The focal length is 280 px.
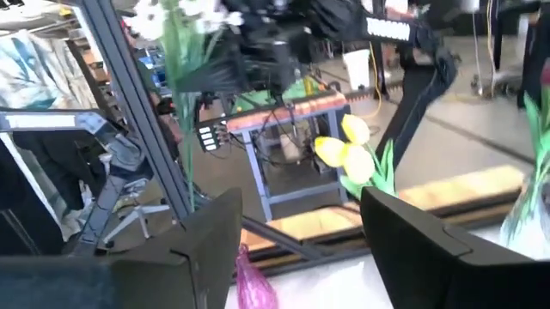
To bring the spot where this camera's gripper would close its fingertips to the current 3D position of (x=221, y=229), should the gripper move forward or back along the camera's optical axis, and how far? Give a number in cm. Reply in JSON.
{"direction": "back", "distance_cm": 3.3}

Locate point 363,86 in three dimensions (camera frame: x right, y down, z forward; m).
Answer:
(1.245, -0.919, 3.890)

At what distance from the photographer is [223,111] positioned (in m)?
1.997

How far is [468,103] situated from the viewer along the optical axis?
127.41 inches

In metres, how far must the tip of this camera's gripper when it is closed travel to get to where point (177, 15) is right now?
0.290

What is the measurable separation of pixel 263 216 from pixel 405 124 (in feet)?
5.486

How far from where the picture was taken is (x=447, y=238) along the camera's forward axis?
0.212 ft

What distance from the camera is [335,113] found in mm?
1803

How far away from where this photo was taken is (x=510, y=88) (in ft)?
10.306

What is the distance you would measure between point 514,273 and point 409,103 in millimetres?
526

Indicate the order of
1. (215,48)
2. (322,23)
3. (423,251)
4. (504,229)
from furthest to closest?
(504,229), (322,23), (215,48), (423,251)

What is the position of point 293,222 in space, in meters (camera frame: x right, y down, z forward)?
(0.050, 0.181, 0.715)

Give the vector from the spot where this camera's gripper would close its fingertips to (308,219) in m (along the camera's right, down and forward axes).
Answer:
(0.077, 0.153, 0.604)

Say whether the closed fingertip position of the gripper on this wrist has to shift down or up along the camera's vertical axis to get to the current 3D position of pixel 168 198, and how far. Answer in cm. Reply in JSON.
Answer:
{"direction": "down", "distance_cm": 6.5}

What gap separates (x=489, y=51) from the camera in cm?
337.8

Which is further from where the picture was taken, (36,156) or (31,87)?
(31,87)

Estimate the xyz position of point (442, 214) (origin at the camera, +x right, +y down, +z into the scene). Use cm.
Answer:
(36.1, 13.3, 59.5)

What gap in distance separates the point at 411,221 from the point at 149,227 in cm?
262.8

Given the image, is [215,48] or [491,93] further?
[491,93]

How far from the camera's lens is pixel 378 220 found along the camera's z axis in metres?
0.090

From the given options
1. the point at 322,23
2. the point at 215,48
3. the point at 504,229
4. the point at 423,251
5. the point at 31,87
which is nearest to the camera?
the point at 423,251

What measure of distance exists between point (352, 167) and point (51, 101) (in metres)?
2.768

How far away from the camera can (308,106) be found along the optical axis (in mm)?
1757

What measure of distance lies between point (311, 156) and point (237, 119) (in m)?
0.947

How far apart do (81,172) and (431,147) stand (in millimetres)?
2820

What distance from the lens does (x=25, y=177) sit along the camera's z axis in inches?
82.19
